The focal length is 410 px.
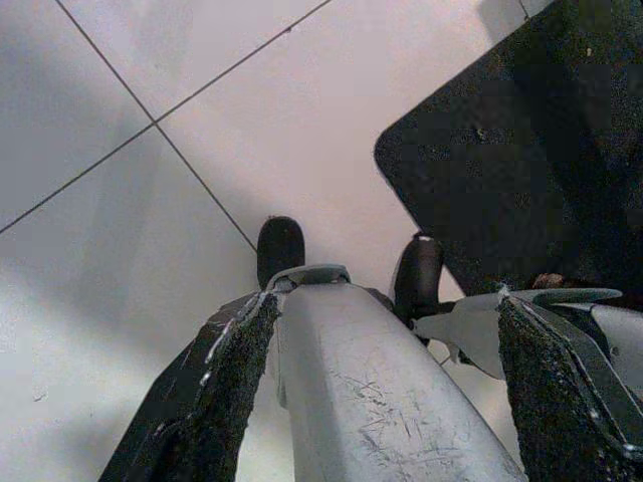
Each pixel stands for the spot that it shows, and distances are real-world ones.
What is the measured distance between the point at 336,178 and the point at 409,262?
0.595 feet

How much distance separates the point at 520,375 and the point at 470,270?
0.62m

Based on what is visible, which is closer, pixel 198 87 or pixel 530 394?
pixel 530 394

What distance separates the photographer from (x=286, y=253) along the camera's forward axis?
59.0cm

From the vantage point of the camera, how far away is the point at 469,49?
26.42 inches

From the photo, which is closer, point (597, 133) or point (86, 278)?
point (86, 278)

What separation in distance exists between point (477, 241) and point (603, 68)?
0.39 meters

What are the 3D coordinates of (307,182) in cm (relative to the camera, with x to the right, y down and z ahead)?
(-2.6, -8.8, 62.5)

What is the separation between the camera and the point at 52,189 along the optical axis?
0.55 meters

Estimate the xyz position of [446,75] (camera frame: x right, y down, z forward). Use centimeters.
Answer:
(19.8, -26.8, 66.4)

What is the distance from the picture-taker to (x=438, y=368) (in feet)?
0.55

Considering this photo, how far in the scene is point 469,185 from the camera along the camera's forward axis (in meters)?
0.68

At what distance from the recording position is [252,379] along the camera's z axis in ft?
0.33

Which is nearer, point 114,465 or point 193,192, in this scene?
point 114,465

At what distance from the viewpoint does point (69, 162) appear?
21.56 inches

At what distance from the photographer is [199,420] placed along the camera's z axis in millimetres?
72

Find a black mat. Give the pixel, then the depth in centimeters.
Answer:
(522, 151), 69.8 centimeters

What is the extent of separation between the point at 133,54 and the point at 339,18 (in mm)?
304
